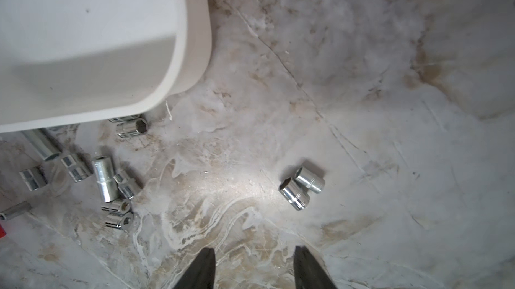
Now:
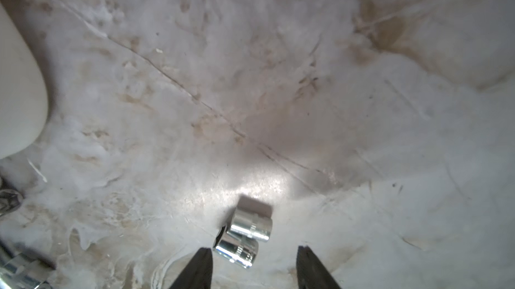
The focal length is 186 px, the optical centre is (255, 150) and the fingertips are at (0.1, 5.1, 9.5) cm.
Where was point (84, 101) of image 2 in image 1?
[224, 71]
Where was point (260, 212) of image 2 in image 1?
[317, 173]
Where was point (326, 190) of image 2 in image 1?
[366, 167]
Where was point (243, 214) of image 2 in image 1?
[307, 171]
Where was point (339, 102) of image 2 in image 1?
[390, 108]
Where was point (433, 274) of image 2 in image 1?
[428, 251]
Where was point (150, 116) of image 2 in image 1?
[264, 90]
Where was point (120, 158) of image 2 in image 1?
[231, 114]
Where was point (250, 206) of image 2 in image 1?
[311, 167]
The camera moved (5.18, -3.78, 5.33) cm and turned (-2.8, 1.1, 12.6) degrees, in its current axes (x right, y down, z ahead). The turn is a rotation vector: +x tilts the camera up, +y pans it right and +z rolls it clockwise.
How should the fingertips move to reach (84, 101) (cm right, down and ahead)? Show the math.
Same point in image 1: (224, 71)
Lens distortion: small
Without the rotation = (224, 71) rotated by (2.8, -1.1, -12.6) degrees = (202, 69)
Disparity in x = 202 − 84 = 118 px
Pixels from centre = 202 − 255 = -53 px
Depth = (focal length × move right − pixels from centre × move ahead) ÷ disparity = (186 × 5.18 − (-53) × 5.33) ÷ 118 = (963.48 − (-282.49)) ÷ 118 = 1245.97 ÷ 118 = 10.6 cm
Right of the camera ≈ -9.8 cm
Down from the camera ≈ -2.6 cm
Offset = (right, down, depth) − fingertips = (-9.8, -2.6, 10.6) − (0.1, 5.1, 9.5) = (-9.9, -7.7, 1.1) cm
Between the fingers? no
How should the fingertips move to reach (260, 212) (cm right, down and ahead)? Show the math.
Same point in image 1: (317, 173)
Lens distortion: small
Without the rotation = (317, 173) rotated by (2.8, -1.1, -12.6) degrees = (315, 150)
Disparity in y = 150 − 212 = -62 px
Pixels from centre = 150 − 150 = 0 px
Depth = (focal length × move down − pixels from centre × move ahead) ÷ disparity = (186 × (-3.78) − 0 × 5.33) ÷ (-62) = (-703.08 − 0) ÷ (-62) = -703.08 ÷ (-62) = 11.3 cm
Right of the camera ≈ 0.3 cm
Down from the camera ≈ 3.5 cm
Offset = (right, down, depth) − fingertips = (0.3, 3.5, 11.3) − (0.1, 5.1, 9.5) = (0.2, -1.6, 1.8) cm
Between the fingers? no
